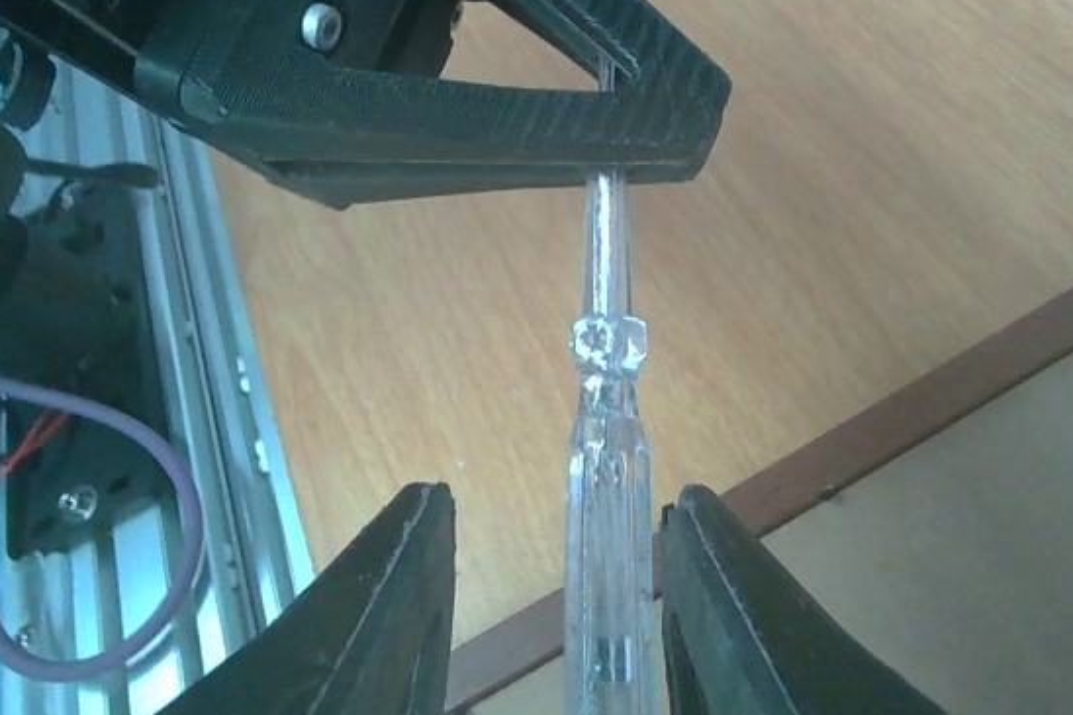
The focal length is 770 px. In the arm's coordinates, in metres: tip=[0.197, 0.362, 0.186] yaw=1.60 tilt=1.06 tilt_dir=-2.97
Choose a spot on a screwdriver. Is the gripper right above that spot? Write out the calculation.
Screwdriver: at (609, 619)
Spot straight below the gripper: (583, 552)
Offset right in the picture ≈ 0.003 m
Offset up in the picture ≈ -0.008 m
Picture right, in the arm's axes = (cos(yaw), sin(yaw)) = (cos(1.60), sin(1.60)) = (-0.029, 1.000)
Picture up, in the arm's axes = (-sin(yaw), cos(yaw)) = (-1.000, -0.029)
Move = offset right × picture right + offset up × picture up = 0.003 × (-0.029, 1.000) + (-0.008) × (-1.000, -0.029) = (0.008, 0.003) m
Goal = tip + move = (0.197, 0.362) + (0.008, 0.003) = (0.205, 0.365) m
Length of the move = √(0.008² + 0.003²) = 0.009 m
Lined up (within 0.02 m)? 0.009 < 0.02, so yes
